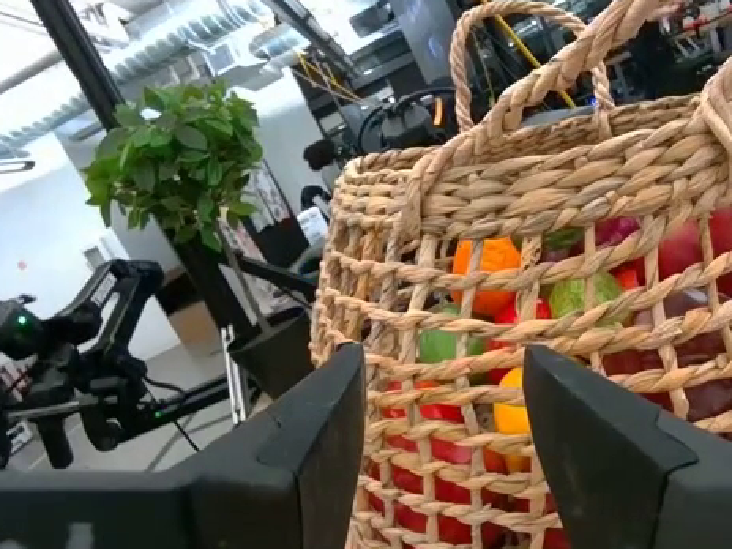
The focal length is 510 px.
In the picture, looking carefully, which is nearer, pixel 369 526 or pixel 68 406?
pixel 369 526

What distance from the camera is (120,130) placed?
0.600 metres

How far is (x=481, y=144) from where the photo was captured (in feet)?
0.679

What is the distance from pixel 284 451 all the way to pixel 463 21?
1.363ft

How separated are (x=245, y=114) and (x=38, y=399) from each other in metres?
0.493

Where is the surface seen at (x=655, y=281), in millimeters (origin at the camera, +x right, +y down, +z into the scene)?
(114, 3, 193)

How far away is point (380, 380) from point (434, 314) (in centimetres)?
4.6

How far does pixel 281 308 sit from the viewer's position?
809 mm

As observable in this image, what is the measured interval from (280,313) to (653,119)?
563 millimetres

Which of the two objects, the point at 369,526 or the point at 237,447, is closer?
the point at 237,447

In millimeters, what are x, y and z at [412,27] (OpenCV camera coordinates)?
(124, -649, 1335)

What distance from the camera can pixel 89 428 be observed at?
0.810m

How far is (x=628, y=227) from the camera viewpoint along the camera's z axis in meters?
0.197

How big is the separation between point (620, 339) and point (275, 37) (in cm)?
524.3

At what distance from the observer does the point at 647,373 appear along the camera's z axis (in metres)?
0.190

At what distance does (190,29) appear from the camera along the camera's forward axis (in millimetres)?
4735

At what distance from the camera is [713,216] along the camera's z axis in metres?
0.193

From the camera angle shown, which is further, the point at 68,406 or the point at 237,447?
the point at 68,406

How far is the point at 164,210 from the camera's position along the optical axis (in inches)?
25.30

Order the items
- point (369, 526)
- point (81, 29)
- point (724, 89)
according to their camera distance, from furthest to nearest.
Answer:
point (81, 29) → point (369, 526) → point (724, 89)

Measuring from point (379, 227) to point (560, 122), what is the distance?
0.826 feet

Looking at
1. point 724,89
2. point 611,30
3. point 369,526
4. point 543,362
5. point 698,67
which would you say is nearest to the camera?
point 543,362

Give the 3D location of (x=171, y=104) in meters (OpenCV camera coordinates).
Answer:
(-0.221, -0.194, 0.600)
